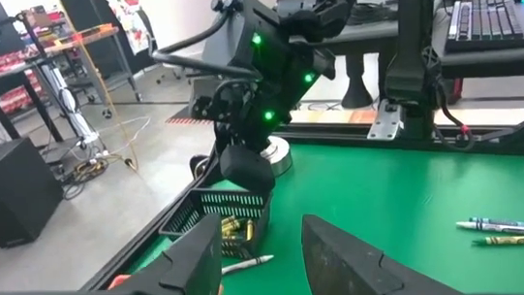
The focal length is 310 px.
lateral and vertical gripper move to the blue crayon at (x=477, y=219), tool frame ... Right 0.309 m, down 0.142 m
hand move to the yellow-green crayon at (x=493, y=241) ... Right 0.306 m, down 0.152 m, forward 0.233 m
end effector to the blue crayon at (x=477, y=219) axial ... 0.267 m
